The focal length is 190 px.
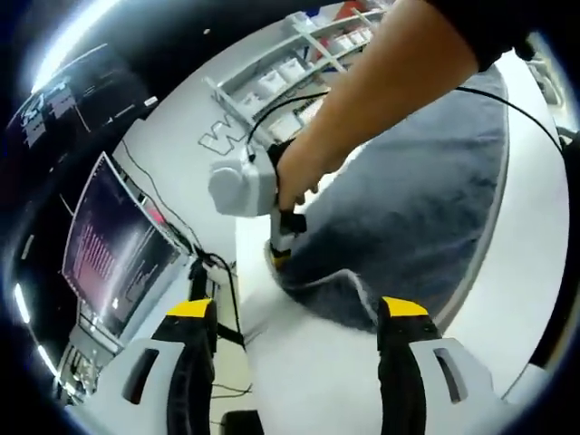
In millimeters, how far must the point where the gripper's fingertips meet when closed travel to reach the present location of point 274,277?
206

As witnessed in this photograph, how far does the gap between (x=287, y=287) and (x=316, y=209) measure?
0.169m

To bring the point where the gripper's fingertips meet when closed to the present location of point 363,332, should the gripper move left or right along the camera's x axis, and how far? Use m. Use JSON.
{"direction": "right", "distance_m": 0.068}

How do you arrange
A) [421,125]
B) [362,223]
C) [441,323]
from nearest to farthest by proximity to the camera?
[441,323] < [362,223] < [421,125]

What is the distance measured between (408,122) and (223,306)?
7.840 ft

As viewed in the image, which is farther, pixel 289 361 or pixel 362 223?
pixel 362 223

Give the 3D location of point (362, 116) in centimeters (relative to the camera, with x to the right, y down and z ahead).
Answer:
(6.1, -8.7, 14.3)

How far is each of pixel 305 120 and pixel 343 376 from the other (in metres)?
2.662

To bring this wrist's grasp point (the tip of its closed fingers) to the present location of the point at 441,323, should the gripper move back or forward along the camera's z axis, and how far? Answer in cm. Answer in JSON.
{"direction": "back", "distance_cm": 2.9}

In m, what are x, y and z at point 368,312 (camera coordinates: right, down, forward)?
(0.071, 0.091, 0.156)

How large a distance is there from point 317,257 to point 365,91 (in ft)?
0.718

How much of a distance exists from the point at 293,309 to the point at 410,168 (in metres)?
0.268

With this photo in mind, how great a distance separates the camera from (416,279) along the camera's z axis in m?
0.140

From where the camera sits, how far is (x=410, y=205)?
20.7 centimetres

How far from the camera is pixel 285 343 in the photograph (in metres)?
0.197

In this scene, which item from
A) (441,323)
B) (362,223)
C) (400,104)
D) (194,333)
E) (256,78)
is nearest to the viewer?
(194,333)

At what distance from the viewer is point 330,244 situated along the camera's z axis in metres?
0.271

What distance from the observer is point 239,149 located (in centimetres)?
253.0

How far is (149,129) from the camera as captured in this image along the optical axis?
6.540 ft

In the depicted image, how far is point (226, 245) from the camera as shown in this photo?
2.688m

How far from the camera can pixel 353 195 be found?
0.315m

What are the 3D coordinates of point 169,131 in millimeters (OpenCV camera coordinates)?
(-1756, -1204, 2133)

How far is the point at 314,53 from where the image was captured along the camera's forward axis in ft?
7.904

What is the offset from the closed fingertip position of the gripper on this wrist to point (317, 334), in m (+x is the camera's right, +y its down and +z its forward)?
(0.029, 0.078, 0.054)

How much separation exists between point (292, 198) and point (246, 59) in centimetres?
322.5

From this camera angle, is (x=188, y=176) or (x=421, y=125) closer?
(x=421, y=125)

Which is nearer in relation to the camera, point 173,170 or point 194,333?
point 194,333
